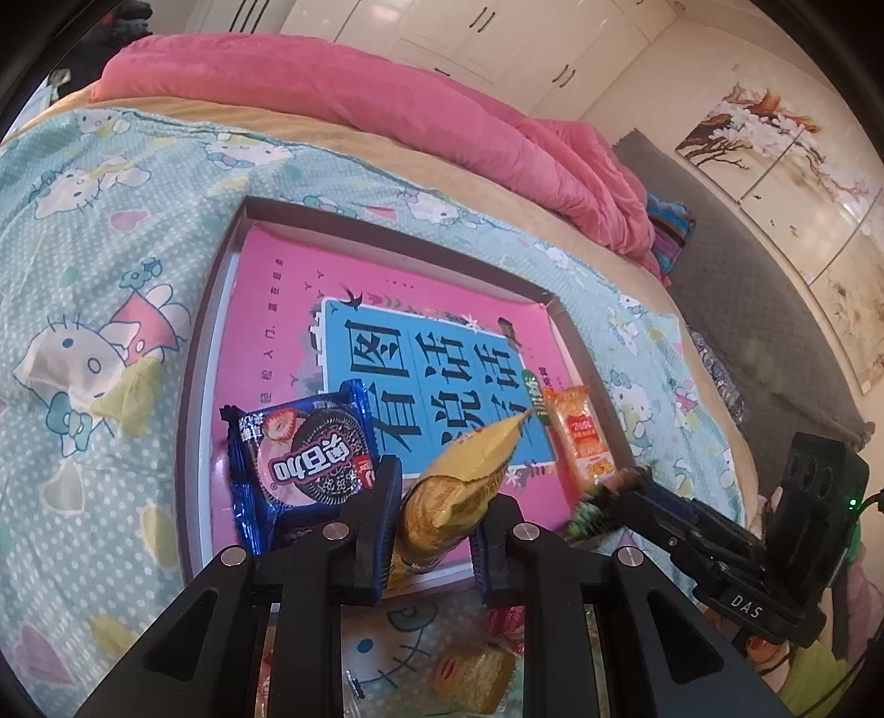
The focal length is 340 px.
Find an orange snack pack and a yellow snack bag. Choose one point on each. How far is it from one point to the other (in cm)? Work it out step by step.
Orange snack pack: at (580, 436), depth ≈ 23.3 cm
Yellow snack bag: at (464, 486), depth ≈ 8.0 cm
Offset across the image ≈ 10.1 cm
Depth offset = 23.3 − 8.0 = 15.3 cm
Total distance = √(offset across the image² + depth offset²) = √(10.1² + 15.3²) = 18.3 cm
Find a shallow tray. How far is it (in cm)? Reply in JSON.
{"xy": [212, 309], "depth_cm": 14.3}
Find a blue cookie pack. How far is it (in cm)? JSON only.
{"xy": [306, 447], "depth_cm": 12.5}
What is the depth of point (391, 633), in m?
0.123
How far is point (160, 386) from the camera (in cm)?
11.8
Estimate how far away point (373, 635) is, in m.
0.119
